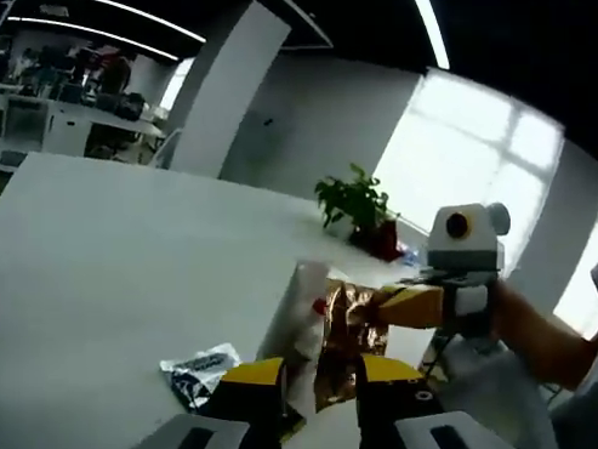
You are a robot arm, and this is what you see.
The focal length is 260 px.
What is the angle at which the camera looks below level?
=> 14°
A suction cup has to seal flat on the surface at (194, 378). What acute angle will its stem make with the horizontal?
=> 88°
